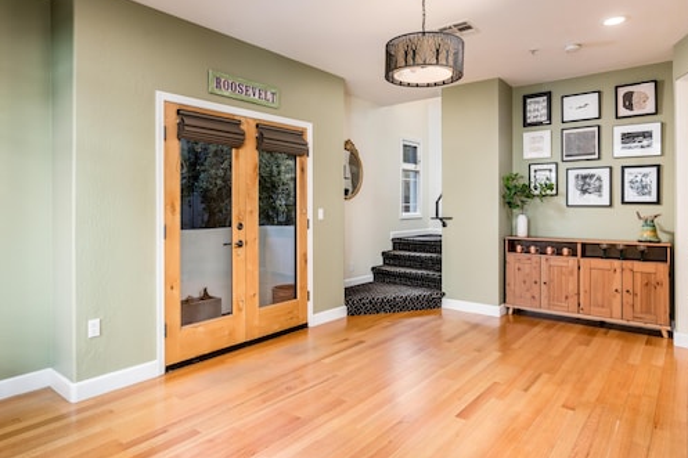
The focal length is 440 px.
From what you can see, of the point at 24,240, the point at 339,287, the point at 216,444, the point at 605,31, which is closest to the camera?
the point at 216,444

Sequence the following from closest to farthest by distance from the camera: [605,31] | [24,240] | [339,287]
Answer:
[24,240] → [605,31] → [339,287]

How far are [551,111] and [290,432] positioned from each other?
4.67 metres

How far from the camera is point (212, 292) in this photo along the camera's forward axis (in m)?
3.92

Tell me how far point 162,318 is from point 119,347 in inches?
14.2

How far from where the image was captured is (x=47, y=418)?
2815 millimetres

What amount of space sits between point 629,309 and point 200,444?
4.26 metres

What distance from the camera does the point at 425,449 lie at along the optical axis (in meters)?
2.37

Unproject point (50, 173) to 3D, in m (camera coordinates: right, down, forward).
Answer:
(-2.17, -0.41, 3.32)

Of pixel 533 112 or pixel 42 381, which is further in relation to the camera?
pixel 533 112

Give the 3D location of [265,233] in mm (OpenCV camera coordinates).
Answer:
(-772, 42, 4356)

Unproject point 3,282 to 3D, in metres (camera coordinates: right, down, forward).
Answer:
(-2.37, 0.38, 3.12)

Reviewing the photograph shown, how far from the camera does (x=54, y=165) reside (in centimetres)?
330

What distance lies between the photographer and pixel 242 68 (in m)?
4.13

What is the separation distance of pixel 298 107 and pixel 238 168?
1.06m

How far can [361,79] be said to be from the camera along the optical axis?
527 centimetres

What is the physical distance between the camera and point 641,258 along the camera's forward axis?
4500 mm

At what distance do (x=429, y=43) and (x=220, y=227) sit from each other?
2.33 m

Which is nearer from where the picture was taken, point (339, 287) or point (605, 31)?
point (605, 31)

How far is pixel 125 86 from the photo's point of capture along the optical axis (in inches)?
131

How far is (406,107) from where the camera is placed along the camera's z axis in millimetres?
7437

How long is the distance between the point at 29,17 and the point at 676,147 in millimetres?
5512

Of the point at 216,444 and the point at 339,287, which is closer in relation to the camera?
the point at 216,444
